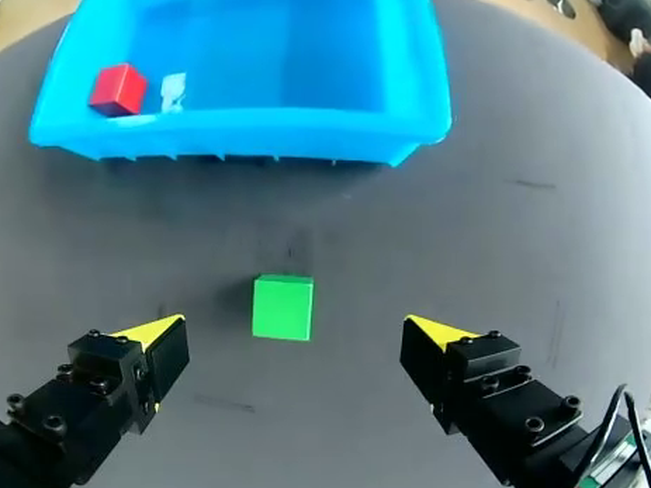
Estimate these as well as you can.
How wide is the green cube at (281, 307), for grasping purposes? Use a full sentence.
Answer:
For the green cube at (281, 307), the width is 30 millimetres.
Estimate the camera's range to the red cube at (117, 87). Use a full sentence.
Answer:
The depth at the red cube at (117, 87) is 155 millimetres.
